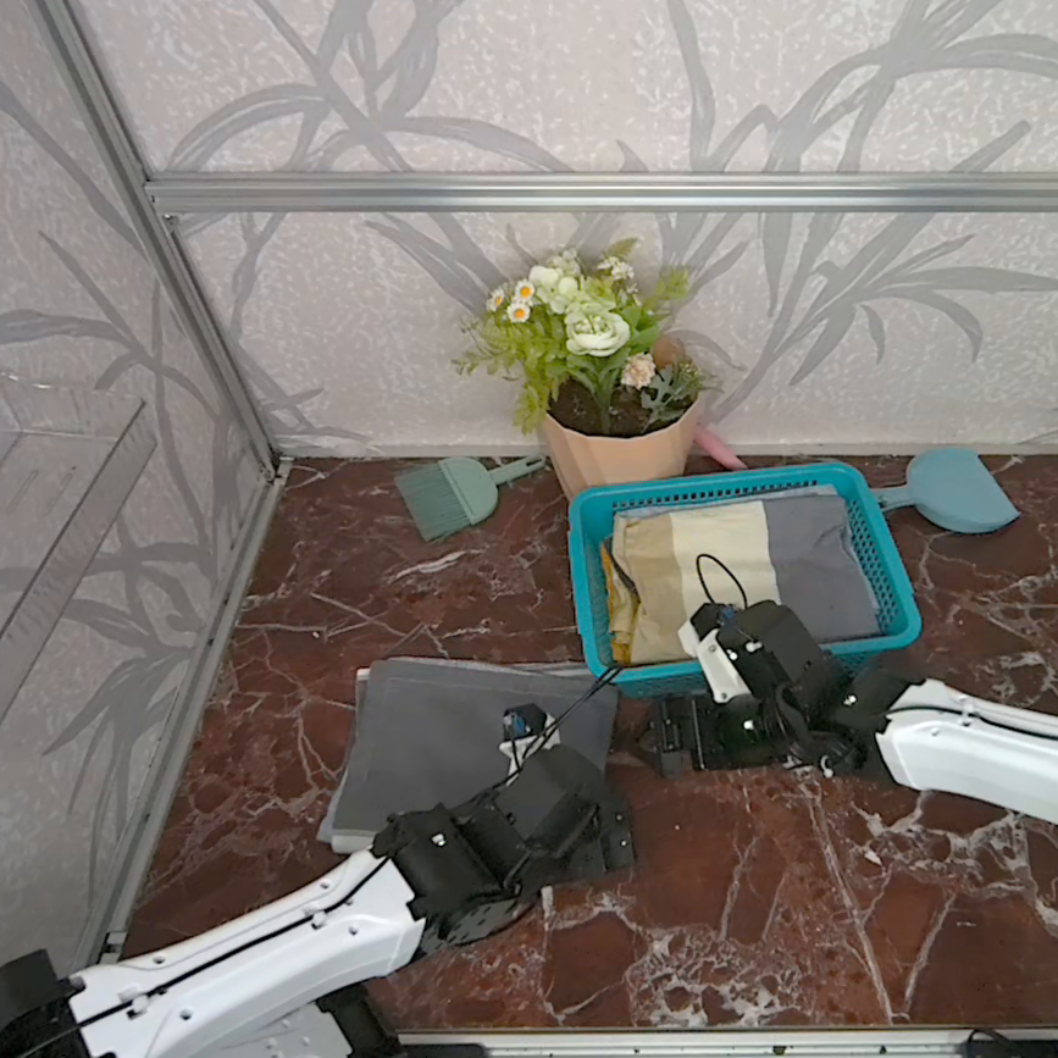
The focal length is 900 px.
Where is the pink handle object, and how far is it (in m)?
(707, 438), 1.235 m
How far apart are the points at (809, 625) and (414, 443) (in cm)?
62.5
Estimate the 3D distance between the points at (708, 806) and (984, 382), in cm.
67.5
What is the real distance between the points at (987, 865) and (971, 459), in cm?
55.9
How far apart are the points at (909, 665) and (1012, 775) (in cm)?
51.1
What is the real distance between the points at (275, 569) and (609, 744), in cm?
49.1
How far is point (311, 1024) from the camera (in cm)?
63.3
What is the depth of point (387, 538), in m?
1.14
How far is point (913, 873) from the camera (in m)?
0.88
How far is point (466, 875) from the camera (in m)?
0.58
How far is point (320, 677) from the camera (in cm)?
101.3
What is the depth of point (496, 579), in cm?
110.5
